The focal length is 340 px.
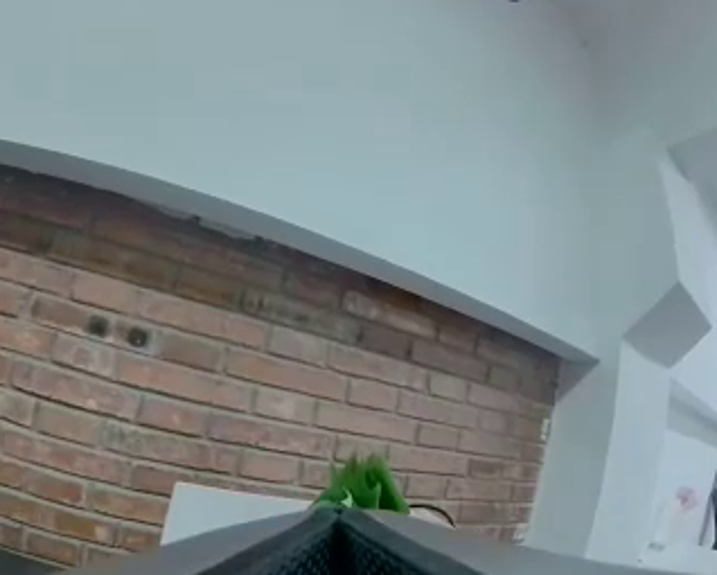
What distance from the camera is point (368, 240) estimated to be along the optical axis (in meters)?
0.567

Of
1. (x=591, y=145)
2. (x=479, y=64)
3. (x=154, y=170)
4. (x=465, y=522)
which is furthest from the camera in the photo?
(x=591, y=145)

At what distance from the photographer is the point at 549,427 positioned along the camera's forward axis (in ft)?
2.845

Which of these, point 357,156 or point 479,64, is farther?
point 479,64

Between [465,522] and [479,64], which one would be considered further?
[479,64]

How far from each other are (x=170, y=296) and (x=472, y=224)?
587 millimetres

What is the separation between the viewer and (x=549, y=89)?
100.5cm

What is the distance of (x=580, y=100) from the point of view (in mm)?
1113

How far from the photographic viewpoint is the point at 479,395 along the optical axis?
77.3cm

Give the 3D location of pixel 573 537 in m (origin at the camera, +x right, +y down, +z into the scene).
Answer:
(0.570, 0.615, 0.648)

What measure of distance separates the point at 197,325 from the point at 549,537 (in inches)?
39.81

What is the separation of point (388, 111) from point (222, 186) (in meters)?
0.370

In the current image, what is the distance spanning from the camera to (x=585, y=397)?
81.0 centimetres

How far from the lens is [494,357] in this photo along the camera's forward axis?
2.686ft

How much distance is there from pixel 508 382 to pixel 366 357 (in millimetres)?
420

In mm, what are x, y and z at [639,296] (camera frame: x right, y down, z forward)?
(744, -2, 774)

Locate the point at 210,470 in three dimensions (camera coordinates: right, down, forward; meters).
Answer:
(-0.253, 0.308, 0.494)

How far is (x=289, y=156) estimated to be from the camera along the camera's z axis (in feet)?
1.774

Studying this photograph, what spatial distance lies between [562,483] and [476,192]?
783 millimetres

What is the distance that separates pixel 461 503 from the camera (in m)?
0.690

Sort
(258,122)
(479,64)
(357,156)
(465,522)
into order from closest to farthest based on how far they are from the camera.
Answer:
(258,122) → (357,156) → (465,522) → (479,64)

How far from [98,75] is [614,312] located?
124.7 centimetres

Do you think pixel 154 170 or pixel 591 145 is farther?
pixel 591 145
